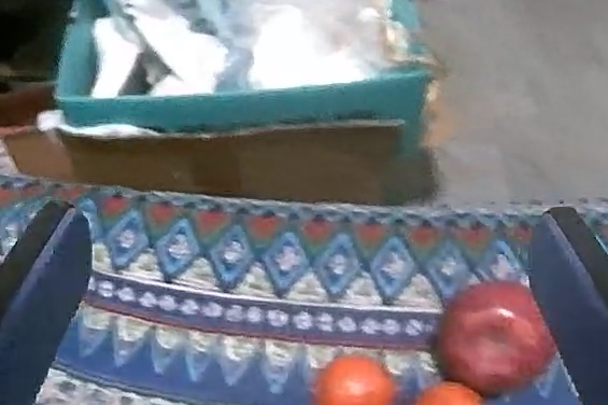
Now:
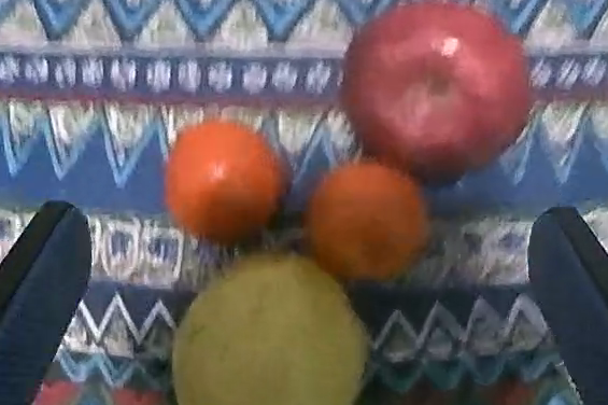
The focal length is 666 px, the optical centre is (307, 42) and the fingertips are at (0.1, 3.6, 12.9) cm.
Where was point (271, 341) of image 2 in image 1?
out of view
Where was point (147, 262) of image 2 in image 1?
out of view
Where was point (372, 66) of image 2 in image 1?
[455, 325]
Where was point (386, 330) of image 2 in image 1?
out of view
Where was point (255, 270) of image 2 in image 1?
out of view
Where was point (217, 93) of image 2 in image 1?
[345, 335]
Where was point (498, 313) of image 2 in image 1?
out of view
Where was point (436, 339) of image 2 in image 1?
out of view
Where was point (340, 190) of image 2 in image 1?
[429, 400]
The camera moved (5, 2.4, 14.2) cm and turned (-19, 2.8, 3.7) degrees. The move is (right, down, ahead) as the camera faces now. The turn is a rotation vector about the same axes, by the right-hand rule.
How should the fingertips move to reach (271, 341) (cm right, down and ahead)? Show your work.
Match in image 1: out of view, so can't triangulate
Estimated depth ≈ 18.5 cm
Right of the camera ≈ -1.1 cm
Down from the camera ≈ 9.0 cm
From the fingertips = (right, down, depth) − fingertips = (-1.1, 9.0, 18.5) − (0.1, 3.6, 12.9) = (-1.2, 5.4, 5.6) cm
Between the fingers? no
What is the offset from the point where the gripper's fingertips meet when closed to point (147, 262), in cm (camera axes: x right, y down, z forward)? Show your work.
Match in image 1: out of view, so can't triangulate
Estimated depth ≈ 25.1 cm
Right of the camera ≈ -6.4 cm
Down from the camera ≈ 8.8 cm
From the fingertips = (right, down, depth) − fingertips = (-6.4, 8.8, 25.1) − (0.1, 3.6, 12.9) = (-6.5, 5.2, 12.2) cm
Between the fingers? no
